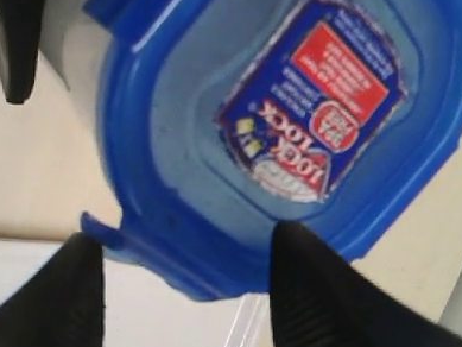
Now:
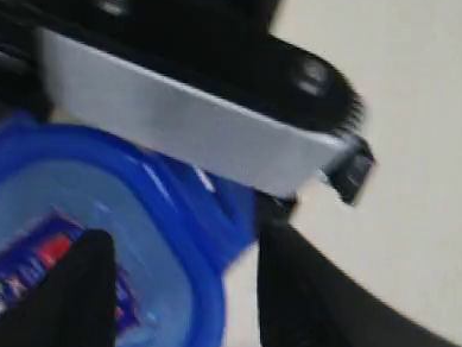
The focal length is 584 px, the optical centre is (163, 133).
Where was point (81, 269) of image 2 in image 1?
on the gripper
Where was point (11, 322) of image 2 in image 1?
on the gripper
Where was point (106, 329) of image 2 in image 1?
on the gripper
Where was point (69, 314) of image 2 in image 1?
on the gripper
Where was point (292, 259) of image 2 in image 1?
on the gripper
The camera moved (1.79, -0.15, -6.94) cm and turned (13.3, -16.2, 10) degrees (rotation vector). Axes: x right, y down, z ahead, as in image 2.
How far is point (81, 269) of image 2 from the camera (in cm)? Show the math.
Same point in image 1: it moves with the camera, so can't triangulate
Estimated depth ≈ 9.5 cm
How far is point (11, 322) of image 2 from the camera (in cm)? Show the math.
Same point in image 1: it moves with the camera, so can't triangulate
Estimated depth ≈ 7.9 cm
